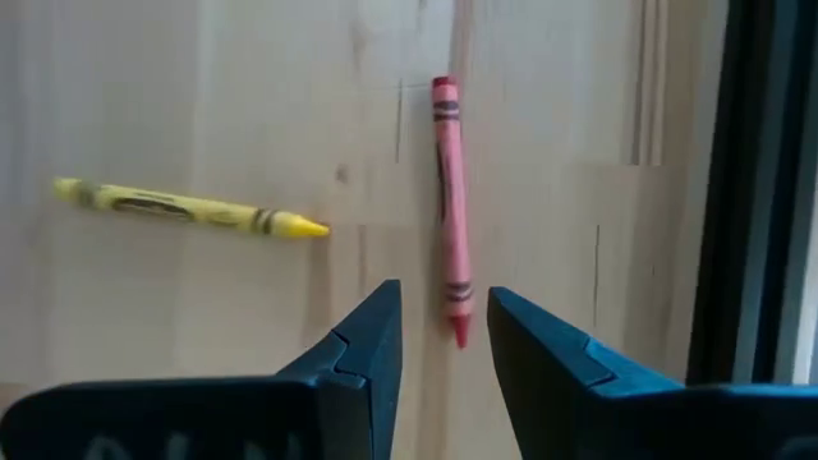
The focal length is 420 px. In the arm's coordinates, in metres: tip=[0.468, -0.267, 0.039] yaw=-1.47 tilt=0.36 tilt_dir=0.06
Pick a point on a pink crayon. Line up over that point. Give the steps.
Pink crayon: at (458, 289)
Going straight down, the gripper lands at: (442, 282)
Error right in the image ≈ 0.005 m
Error up in the image ≈ -0.002 m
Image right, in the arm's axes = (cos(yaw), sin(yaw)) = (cos(-1.47), sin(-1.47)) = (0.101, -0.995)
Image up, in the arm's axes = (-sin(yaw), cos(yaw)) = (0.995, 0.101)
Move = error right × image right + error up × image up = 0.005 × (0.101, -0.995) + (-0.002) × (0.995, 0.101) = (-0.001, -0.005) m
Target = tip + move = (0.468, -0.267) + (-0.001, -0.005) = (0.467, -0.272) m
Distance to move = √((-0.001)² + (-0.005)²) = 0.005 m
Lined up before the move (within 0.02 m)? 0.005 < 0.02, so yes
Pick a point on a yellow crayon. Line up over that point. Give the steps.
Yellow crayon: at (251, 219)
Going straight down, the gripper lands at: (442, 282)
Error right in the image ≈ -0.069 m
Error up in the image ≈ 0.022 m
Image right, in the arm's axes = (cos(yaw), sin(yaw)) = (cos(-1.47), sin(-1.47)) = (0.101, -0.995)
Image up, in the arm's axes = (-sin(yaw), cos(yaw)) = (0.995, 0.101)
Move = error right × image right + error up × image up = -0.069 × (0.101, -0.995) + 0.022 × (0.995, 0.101) = (0.015, 0.071) m
Target = tip + move = (0.468, -0.267) + (0.015, 0.071) = (0.483, -0.196) m
Distance to move = √(0.015² + 0.071²) = 0.073 m
Lined up before the move (within 0.02 m)? 0.073 ≥ 0.02, so no
